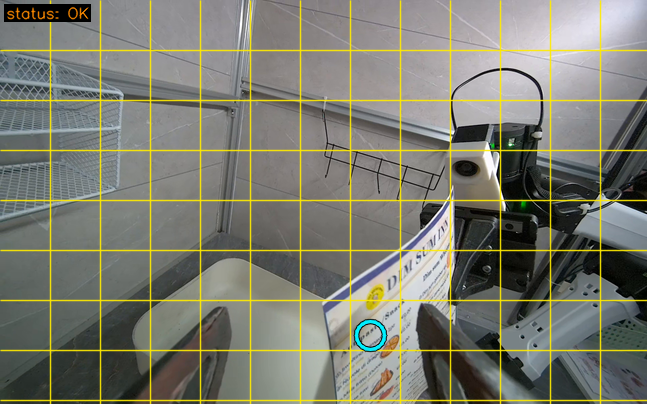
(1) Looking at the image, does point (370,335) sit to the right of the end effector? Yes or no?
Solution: yes
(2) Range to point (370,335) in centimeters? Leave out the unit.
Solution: 12.4
